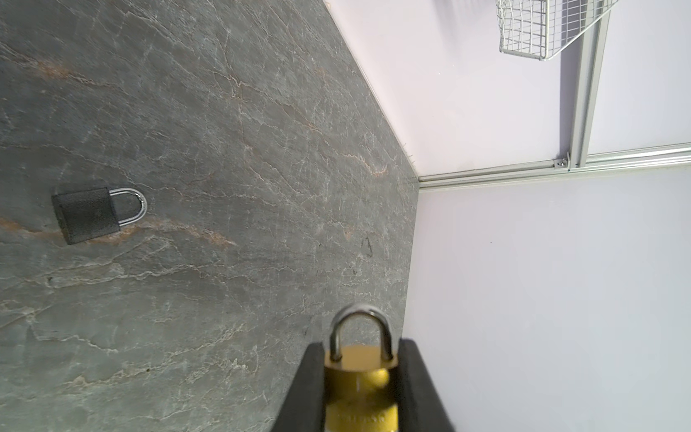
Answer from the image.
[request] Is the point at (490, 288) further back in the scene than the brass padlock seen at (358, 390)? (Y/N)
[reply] Y
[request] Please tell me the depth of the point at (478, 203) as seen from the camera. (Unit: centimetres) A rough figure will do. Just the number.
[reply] 77
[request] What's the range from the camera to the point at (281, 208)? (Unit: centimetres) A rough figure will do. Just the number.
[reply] 36
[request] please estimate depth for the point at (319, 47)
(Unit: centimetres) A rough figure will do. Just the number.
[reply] 44
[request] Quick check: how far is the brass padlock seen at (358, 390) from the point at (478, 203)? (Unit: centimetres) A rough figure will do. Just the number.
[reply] 79
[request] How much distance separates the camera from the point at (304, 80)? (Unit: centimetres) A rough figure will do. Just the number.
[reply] 41
